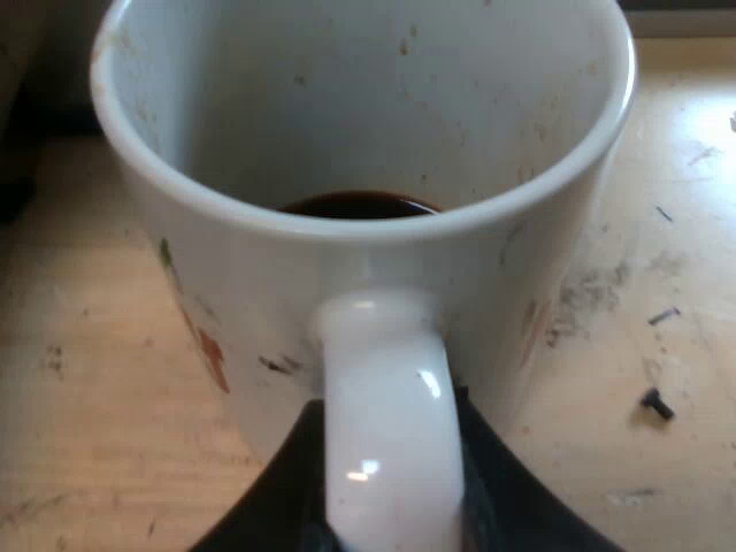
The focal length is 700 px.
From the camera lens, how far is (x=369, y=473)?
0.083m

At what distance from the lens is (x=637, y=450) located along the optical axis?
17.5 centimetres

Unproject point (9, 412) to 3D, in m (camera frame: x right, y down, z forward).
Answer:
(-0.096, 0.032, 0.185)

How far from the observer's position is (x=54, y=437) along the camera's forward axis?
181 mm

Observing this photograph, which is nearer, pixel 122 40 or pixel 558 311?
pixel 122 40

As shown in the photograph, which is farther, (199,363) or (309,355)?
(199,363)

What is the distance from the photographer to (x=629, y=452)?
17.5 cm

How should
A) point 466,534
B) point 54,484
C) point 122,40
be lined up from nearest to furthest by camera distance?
point 466,534 < point 122,40 < point 54,484

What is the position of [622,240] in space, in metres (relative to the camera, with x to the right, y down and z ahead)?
(0.073, -0.014, 0.211)

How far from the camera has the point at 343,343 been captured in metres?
0.095

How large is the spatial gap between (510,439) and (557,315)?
0.040m

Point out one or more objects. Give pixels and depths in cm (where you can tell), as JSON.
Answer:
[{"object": "black screw", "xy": [656, 403], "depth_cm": 18.0}, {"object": "mug", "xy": [368, 150]}]

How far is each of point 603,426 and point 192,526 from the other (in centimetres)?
10.4

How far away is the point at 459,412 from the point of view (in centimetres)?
9.7

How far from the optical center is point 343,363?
93 mm

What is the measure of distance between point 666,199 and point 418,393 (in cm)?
15.9

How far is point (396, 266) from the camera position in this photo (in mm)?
95
